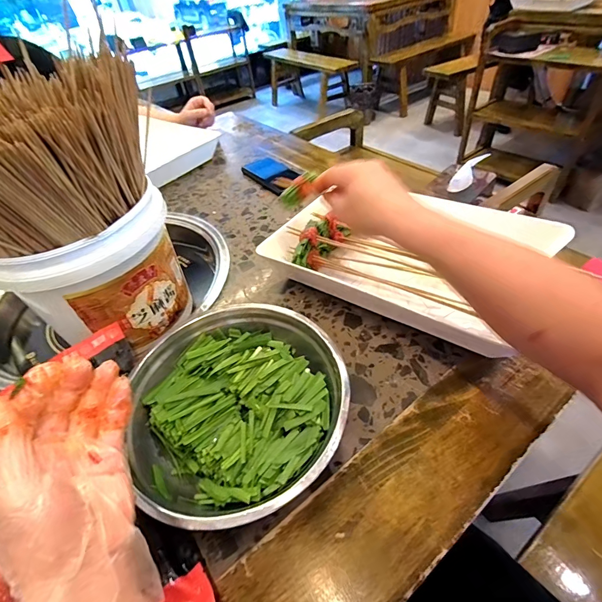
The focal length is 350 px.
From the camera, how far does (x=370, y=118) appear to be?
260.0cm

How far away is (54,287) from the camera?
1.218 ft

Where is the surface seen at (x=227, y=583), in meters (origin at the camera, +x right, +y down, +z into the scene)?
(-0.057, 0.218, 0.268)

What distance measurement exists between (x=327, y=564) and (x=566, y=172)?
6.776 ft

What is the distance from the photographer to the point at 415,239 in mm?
305

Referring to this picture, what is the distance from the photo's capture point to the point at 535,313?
261 millimetres

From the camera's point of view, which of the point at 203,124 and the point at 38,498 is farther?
the point at 203,124

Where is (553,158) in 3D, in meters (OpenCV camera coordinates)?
(1.400, -0.789, 1.928)

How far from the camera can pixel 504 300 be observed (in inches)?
10.77

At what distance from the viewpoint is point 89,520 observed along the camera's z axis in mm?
192

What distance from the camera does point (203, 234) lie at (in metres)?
0.607

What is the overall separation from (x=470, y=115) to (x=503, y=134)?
0.606m

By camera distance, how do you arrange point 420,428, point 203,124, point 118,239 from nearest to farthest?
point 420,428 → point 118,239 → point 203,124

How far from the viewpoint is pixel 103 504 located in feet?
0.686

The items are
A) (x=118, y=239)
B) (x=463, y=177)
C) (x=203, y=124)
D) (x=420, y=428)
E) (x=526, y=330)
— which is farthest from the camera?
(x=203, y=124)

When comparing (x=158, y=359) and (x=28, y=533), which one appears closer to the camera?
(x=28, y=533)

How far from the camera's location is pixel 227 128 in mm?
941

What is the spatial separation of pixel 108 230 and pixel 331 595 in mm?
382

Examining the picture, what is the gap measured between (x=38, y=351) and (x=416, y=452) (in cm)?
56.6

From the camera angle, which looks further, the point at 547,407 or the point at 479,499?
the point at 547,407

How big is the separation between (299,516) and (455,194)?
0.688m

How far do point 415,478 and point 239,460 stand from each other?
156 millimetres

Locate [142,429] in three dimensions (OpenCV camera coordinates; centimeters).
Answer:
(-15.3, 12.5, 33.7)
